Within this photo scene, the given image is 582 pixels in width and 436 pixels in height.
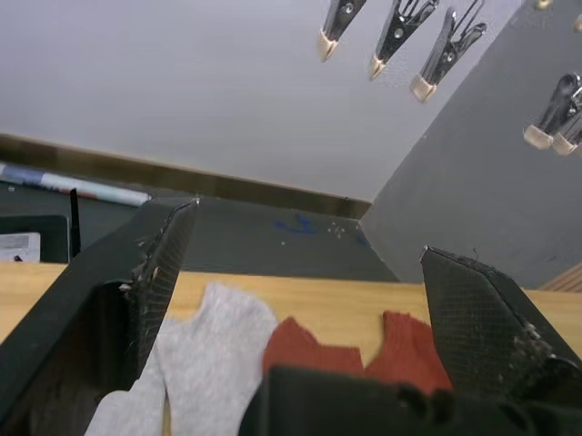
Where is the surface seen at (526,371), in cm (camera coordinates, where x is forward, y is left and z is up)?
(6.3, -4.2, -2.7)

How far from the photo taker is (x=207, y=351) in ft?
0.886

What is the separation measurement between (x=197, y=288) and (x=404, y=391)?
0.279 m

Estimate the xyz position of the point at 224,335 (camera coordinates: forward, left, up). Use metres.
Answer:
(0.281, 0.054, -0.092)

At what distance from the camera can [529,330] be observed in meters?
0.064

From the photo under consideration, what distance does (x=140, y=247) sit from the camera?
6.6 cm

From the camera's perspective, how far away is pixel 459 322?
8.3 cm

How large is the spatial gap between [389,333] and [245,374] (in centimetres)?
13.0

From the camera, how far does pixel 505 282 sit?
0.077 metres

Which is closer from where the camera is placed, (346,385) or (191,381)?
(346,385)

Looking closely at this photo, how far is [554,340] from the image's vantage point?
6.2 cm

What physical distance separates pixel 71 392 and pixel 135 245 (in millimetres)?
27

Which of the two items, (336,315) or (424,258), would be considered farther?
(336,315)

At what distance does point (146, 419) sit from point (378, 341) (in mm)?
187

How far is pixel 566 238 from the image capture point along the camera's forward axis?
84.4 cm

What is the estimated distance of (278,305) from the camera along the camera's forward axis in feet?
1.018

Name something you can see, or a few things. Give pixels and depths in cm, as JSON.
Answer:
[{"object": "grey sock", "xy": [205, 349], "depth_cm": 27.0}]

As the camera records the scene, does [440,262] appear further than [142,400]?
No
